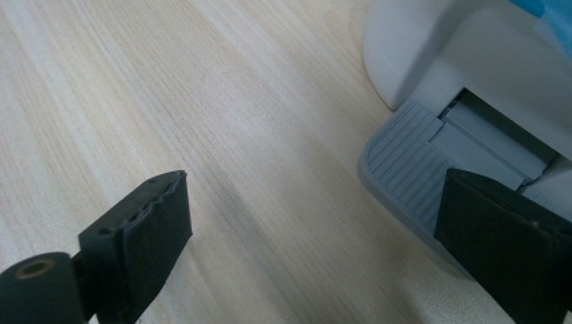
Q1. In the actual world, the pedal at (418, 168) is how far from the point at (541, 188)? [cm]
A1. About 4.2 cm.

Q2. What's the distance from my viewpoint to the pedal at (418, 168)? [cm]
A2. About 11.1 cm.

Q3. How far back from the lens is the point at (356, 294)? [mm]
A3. About 105 mm.

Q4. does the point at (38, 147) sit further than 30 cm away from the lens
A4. No.

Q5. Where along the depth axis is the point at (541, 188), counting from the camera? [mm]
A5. About 104 mm.

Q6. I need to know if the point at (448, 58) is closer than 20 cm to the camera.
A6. Yes.

